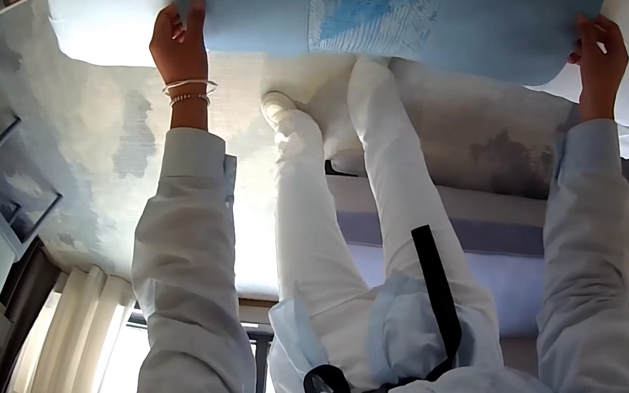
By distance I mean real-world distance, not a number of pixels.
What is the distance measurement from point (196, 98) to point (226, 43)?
11.8 centimetres

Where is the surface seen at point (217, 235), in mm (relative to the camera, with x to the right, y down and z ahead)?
(-95, 36, 333)

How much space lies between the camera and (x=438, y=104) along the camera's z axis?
107.4 cm

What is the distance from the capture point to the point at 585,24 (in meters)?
0.287

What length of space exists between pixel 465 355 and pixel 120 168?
1420 millimetres

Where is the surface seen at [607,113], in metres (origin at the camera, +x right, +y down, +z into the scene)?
(0.308, -0.099, 0.270)

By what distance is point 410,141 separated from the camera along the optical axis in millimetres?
718

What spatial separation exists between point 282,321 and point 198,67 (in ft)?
1.287

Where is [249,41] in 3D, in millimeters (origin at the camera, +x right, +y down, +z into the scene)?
(-85, -196, 408)

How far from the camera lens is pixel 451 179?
4.215 ft

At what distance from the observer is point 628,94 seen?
0.375 metres

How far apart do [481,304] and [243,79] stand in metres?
0.949

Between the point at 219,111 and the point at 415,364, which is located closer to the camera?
the point at 415,364

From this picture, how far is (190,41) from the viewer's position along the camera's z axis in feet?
1.093

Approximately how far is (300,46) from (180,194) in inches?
9.41

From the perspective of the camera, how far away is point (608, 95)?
0.271 metres

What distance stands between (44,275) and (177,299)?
2462mm

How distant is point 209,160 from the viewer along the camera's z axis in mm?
346

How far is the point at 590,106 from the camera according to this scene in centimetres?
28.0
